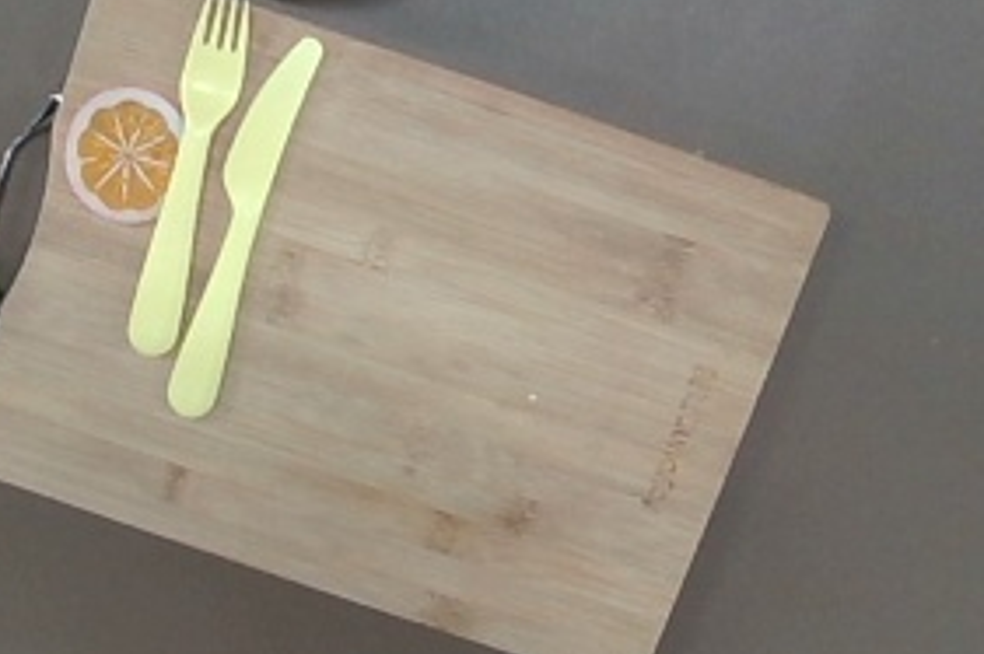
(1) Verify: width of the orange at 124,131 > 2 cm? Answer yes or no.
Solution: yes
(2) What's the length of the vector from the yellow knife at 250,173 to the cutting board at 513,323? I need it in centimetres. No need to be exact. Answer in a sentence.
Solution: The Euclidean distance from the yellow knife at 250,173 to the cutting board at 513,323 measures 13 cm.
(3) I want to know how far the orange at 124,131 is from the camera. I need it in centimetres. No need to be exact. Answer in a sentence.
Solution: Looking through the camera, the orange at 124,131 is about 58 cm away.
